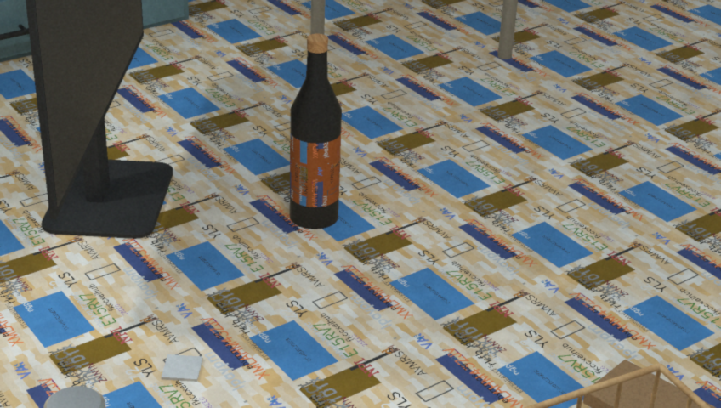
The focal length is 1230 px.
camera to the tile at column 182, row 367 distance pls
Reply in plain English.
The camera sees the tile at column 182, row 367 at a depth of 5.2 feet.
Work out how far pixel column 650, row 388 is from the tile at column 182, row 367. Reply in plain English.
As the crow flies, pixel column 650, row 388 to the tile at column 182, row 367 is 2.0 feet.
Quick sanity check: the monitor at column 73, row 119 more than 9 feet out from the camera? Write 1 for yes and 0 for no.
0
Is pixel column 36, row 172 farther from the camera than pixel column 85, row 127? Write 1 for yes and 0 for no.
1
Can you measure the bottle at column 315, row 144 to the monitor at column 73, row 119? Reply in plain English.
The straight-line distance between the bottle at column 315, row 144 and the monitor at column 73, row 119 is 1.2 feet.
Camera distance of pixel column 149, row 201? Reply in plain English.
By my estimate, pixel column 149, row 201 is 6.3 feet from the camera.
